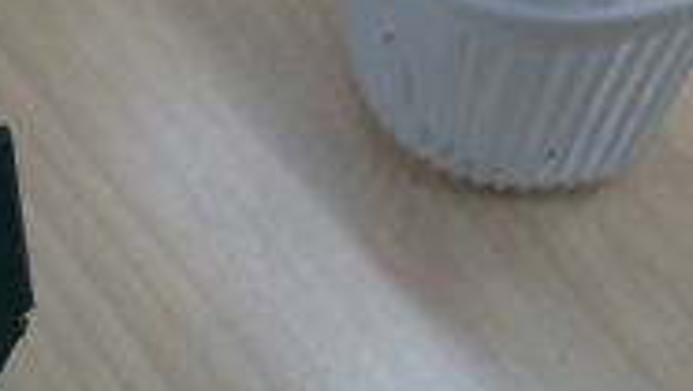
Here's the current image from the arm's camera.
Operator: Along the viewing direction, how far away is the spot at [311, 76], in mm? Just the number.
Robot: 270
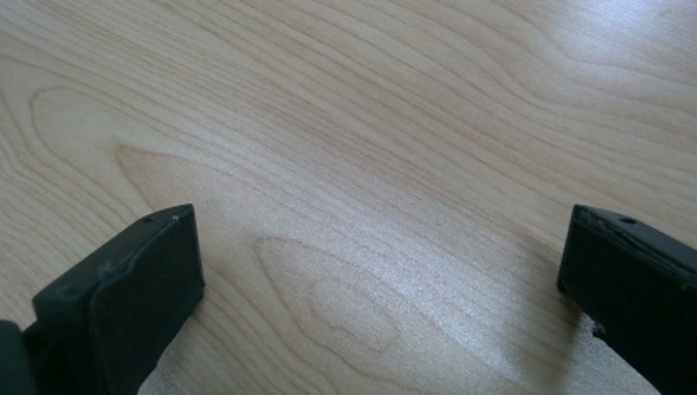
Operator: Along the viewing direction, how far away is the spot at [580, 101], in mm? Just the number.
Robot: 124
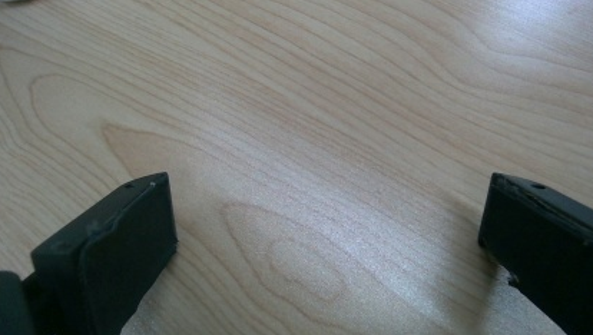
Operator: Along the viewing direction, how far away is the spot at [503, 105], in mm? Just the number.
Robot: 118
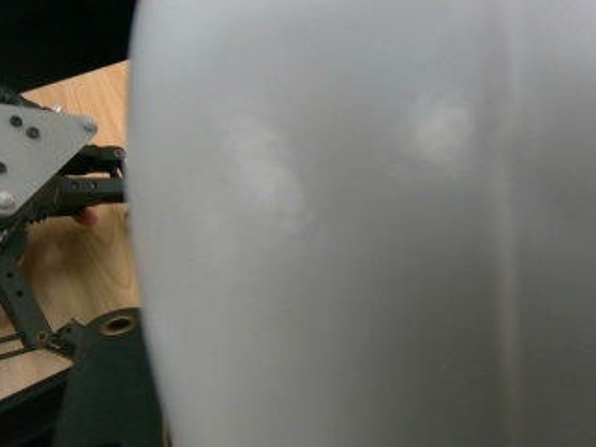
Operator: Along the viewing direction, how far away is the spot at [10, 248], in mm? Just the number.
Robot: 204
